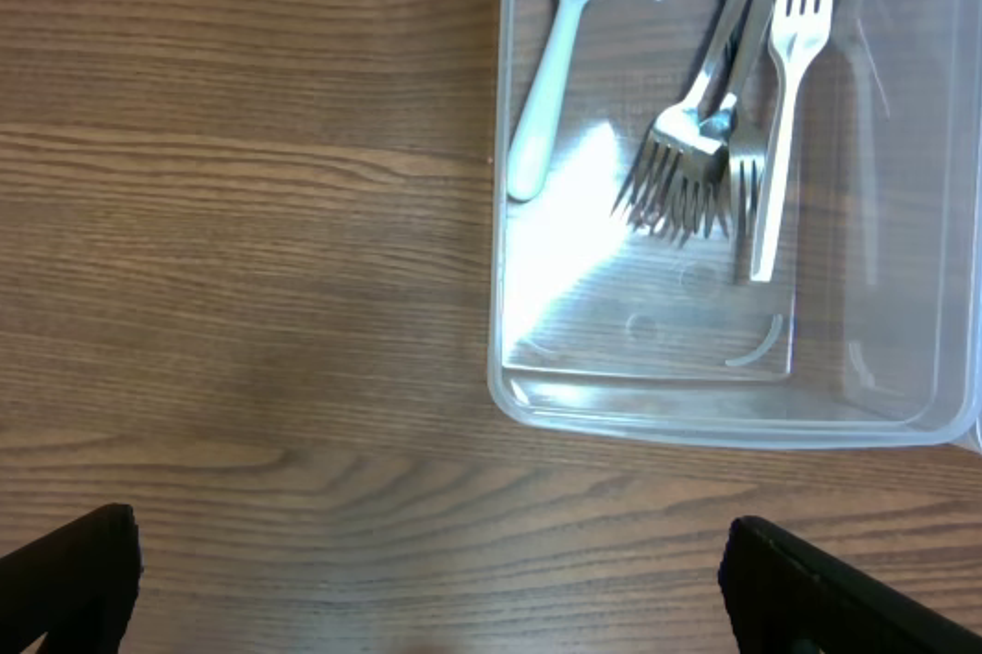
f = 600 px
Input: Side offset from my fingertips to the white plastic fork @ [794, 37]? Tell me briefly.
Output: Should be 185 mm right.
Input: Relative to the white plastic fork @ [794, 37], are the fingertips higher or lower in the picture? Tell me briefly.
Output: In the picture, the fingertips appear lower than the white plastic fork @ [794, 37].
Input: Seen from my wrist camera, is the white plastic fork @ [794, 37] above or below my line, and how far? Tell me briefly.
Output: Target offset 70 mm up.
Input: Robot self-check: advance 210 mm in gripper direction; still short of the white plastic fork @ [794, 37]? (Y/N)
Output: Y
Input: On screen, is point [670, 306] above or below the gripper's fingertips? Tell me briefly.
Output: Point [670, 306] appears above the gripper's fingertips in the picture.
